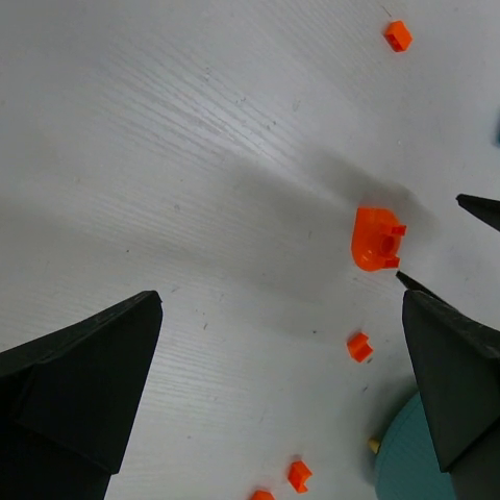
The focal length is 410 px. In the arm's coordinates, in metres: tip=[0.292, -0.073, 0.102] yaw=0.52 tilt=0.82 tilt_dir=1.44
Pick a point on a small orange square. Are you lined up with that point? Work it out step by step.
Small orange square: at (399, 36)
Where the gripper would land if lowered straight down: (192, 247)
Gap right in the image ≈ 0.141 m
Gap up in the image ≈ 0.121 m
Image right, in the arm's axes = (cos(yaw), sin(yaw)) = (cos(0.52), sin(0.52)) = (0.868, 0.497)
Image up, in the arm's axes = (-sin(yaw), cos(yaw)) = (-0.497, 0.868)
Move = gap right * image right + gap up * image up = 0.141 * (0.868, 0.497) + 0.121 * (-0.497, 0.868) = (0.062, 0.175) m
Target = tip + move = (0.292, -0.073) + (0.062, 0.175) = (0.354, 0.102) m
Distance to move = sqrt(0.062^2 + 0.175^2) = 0.186 m
Lined up (within 0.02 m)? 0.186 >= 0.02, so no
